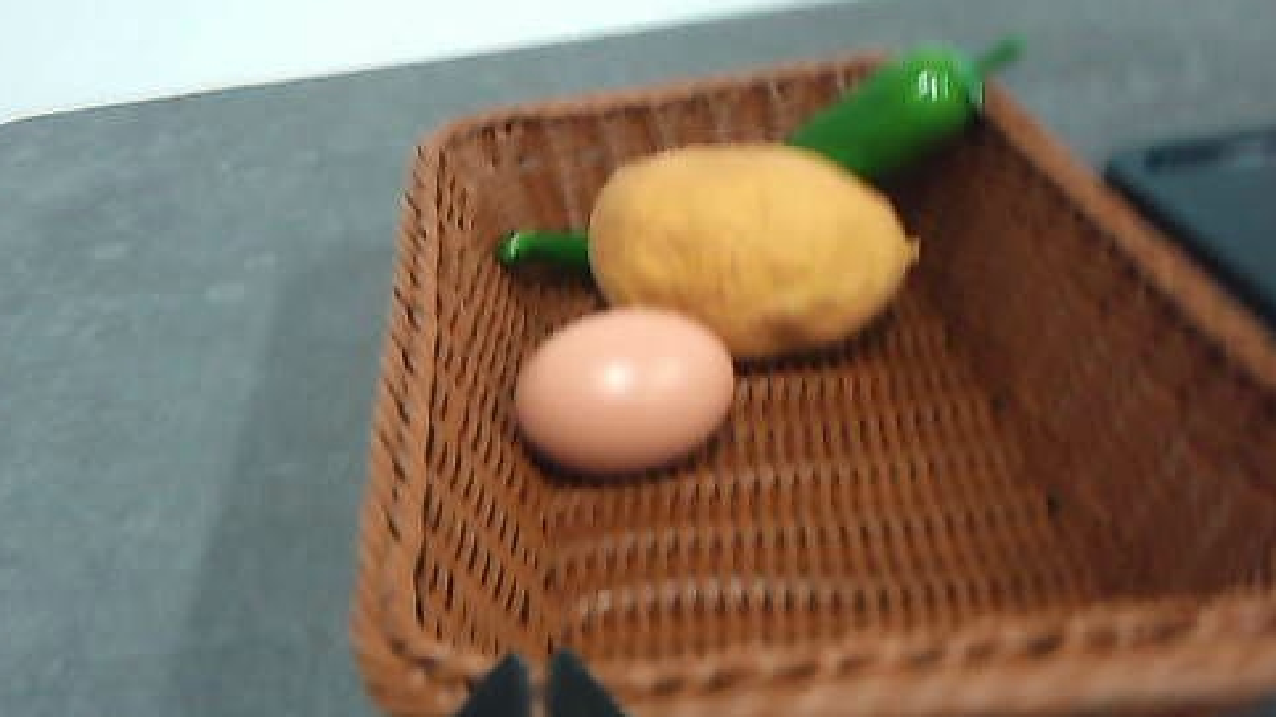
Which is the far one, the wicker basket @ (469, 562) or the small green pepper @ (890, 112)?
The small green pepper.
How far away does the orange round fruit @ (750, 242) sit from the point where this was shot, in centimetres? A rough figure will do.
33 cm.
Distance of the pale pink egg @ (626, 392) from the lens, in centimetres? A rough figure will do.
31 cm.
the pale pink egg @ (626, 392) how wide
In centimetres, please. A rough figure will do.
6 cm.
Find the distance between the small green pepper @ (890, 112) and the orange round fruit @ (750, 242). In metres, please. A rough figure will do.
0.09 m.
